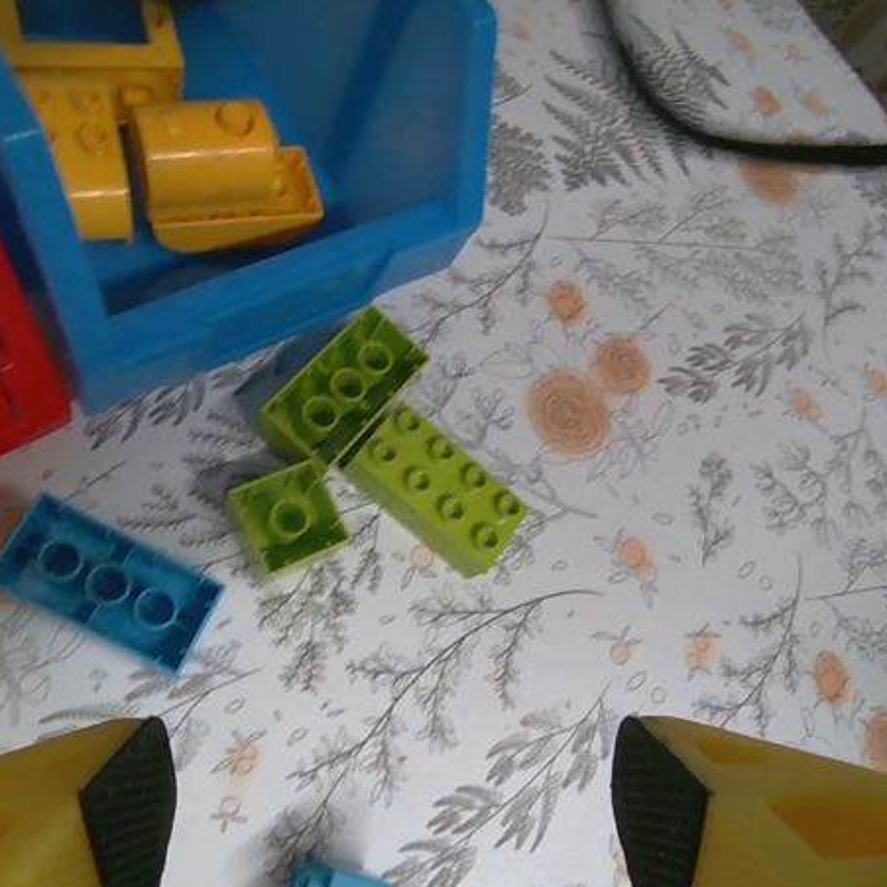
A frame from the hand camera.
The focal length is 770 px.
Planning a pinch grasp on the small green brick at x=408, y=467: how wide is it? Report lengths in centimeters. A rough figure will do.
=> Something like 4 cm.
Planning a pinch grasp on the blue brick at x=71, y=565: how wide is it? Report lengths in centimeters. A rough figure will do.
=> Something like 3 cm.
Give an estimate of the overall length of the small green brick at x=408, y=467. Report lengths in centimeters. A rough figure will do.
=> close to 6 cm
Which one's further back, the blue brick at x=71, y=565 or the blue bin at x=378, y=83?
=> That would be the blue bin.
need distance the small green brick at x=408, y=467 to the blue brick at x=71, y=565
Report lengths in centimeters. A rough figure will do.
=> My estimate is 12 cm.
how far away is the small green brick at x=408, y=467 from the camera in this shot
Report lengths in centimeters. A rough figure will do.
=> I'd estimate 28 cm.
